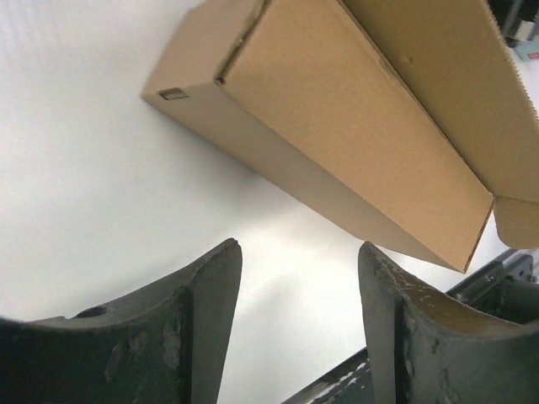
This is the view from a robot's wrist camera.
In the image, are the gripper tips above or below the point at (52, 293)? Above.
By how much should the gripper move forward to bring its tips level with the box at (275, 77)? 0.024 m.
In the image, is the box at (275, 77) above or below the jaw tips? Above.
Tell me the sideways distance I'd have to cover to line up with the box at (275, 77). Left 0.006 m.
